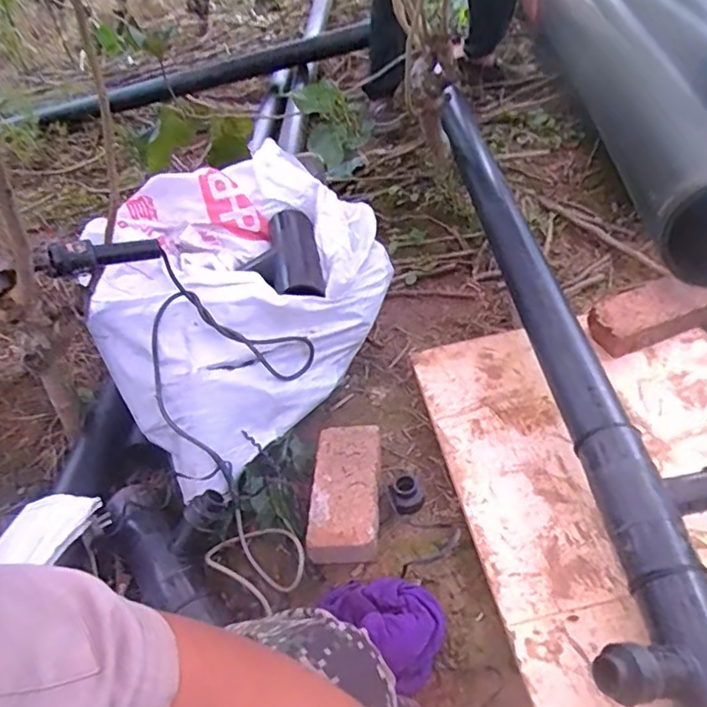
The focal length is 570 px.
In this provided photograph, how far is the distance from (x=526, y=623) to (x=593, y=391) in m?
0.348

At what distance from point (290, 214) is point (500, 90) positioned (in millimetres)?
1334

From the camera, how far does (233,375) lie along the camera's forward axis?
965 millimetres

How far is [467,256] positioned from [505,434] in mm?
569

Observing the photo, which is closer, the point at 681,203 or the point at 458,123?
the point at 681,203

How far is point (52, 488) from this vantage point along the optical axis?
103.0 cm

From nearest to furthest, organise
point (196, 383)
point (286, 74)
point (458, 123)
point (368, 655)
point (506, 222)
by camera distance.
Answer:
point (368, 655) < point (196, 383) < point (506, 222) < point (458, 123) < point (286, 74)

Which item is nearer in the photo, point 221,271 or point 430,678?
point 430,678

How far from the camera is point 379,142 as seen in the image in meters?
2.084

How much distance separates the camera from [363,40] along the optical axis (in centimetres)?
248.1

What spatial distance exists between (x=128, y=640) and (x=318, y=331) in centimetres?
77.4

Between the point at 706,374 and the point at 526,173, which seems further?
the point at 526,173

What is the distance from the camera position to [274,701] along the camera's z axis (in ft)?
0.911

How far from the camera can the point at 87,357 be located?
1286 mm

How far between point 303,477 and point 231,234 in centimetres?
50.5

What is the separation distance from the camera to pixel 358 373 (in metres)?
1.194

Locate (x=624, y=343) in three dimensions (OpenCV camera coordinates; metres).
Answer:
(0.506, -0.020, 1.067)

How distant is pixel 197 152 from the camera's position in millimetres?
2286

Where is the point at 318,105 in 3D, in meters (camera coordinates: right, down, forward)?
(-0.089, -0.635, 1.460)

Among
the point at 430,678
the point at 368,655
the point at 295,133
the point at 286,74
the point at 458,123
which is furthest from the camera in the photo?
the point at 286,74

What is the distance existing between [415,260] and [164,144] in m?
0.784

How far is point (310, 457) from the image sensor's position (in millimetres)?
1066

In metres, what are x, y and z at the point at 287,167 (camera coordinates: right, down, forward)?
(-0.145, -0.410, 1.255)
